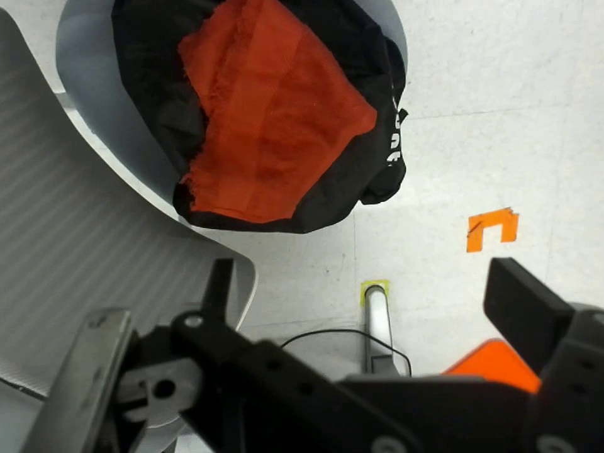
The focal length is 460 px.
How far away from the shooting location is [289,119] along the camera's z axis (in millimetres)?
583

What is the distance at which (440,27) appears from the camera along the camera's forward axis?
1240 mm

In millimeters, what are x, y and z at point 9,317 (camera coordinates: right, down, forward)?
(-270, 84, 414)

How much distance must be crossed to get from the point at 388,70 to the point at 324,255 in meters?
0.900

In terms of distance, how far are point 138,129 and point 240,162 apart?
0.765ft

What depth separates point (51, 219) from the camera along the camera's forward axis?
19.76 inches

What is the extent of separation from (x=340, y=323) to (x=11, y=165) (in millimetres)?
1215

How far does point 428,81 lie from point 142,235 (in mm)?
971

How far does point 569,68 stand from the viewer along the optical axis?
1313 millimetres

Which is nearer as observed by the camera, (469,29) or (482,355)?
(469,29)

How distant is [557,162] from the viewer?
1.415 meters

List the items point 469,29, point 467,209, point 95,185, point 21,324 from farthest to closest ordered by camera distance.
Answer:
point 467,209 > point 469,29 > point 95,185 > point 21,324

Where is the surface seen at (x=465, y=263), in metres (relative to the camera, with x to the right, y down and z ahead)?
(0.526, 0.118, 1.509)

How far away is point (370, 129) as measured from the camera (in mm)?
577

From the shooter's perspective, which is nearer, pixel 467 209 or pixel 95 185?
pixel 95 185

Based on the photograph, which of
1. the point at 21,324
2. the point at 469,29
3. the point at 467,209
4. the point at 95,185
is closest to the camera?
the point at 21,324

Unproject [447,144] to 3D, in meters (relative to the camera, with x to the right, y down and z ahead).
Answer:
(0.422, -0.239, 1.361)

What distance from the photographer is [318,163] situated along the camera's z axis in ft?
2.039

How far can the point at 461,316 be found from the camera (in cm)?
158.1

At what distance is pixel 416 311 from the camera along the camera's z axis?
1558mm

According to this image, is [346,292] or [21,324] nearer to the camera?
[21,324]

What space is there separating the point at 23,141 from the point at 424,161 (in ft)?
3.607

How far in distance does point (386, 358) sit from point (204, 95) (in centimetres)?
115.6
